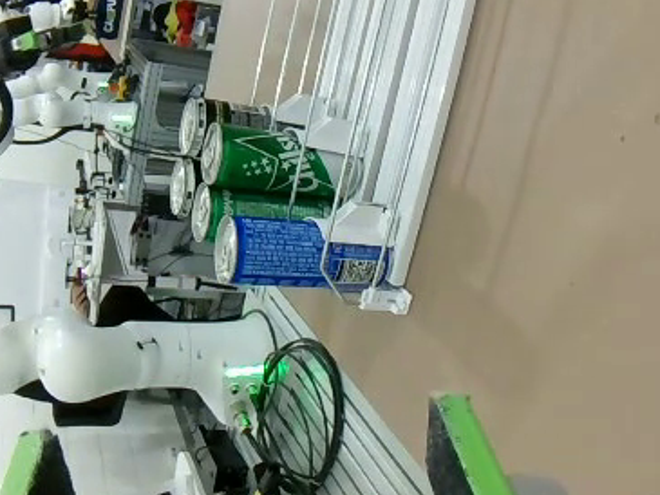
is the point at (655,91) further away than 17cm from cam Yes.
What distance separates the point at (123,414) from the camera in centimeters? Approx. 376.7cm.
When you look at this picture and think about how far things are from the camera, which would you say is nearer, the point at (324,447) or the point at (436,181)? The point at (436,181).
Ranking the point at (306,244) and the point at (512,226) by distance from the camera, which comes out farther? The point at (306,244).
